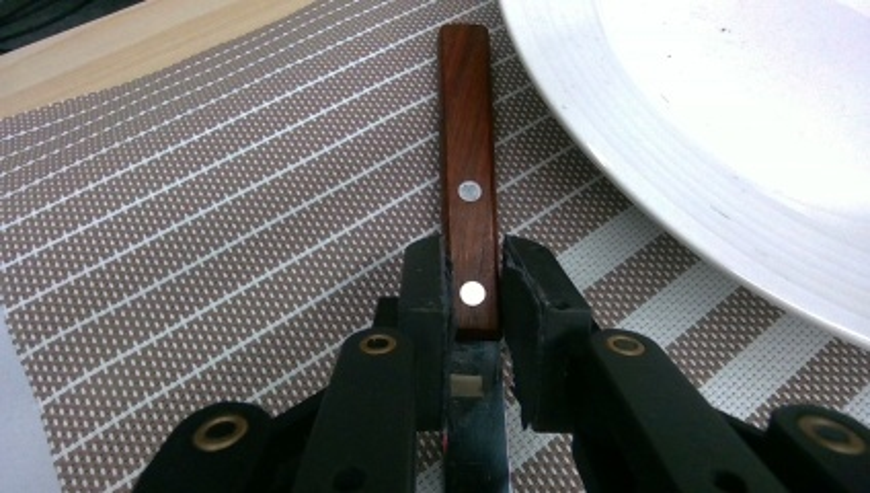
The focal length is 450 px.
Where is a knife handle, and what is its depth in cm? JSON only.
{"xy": [462, 38], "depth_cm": 12.4}
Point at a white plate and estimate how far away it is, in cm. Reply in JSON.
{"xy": [708, 93], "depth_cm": 13.3}
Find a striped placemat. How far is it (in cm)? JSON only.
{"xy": [222, 187], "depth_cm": 12.4}
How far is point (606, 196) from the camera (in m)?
0.13
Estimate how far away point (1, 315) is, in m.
0.11
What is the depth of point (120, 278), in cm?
11.3
